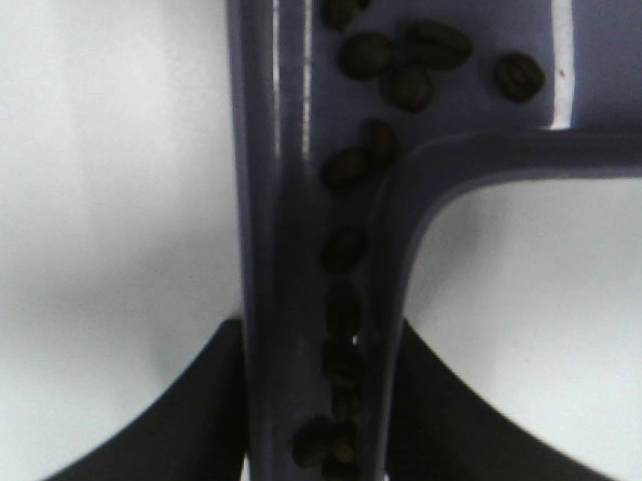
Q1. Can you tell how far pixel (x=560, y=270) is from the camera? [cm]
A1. 12.5 cm

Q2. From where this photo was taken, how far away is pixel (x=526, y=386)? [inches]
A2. 5.4 in

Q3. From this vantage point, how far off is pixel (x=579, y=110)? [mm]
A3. 120 mm

